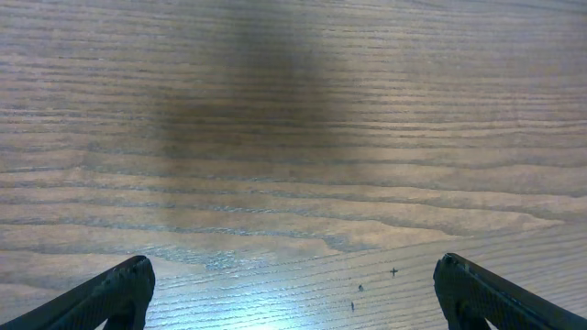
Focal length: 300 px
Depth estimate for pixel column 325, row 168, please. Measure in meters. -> 0.211
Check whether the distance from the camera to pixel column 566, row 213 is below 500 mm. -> Yes
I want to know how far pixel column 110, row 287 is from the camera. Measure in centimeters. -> 7.6
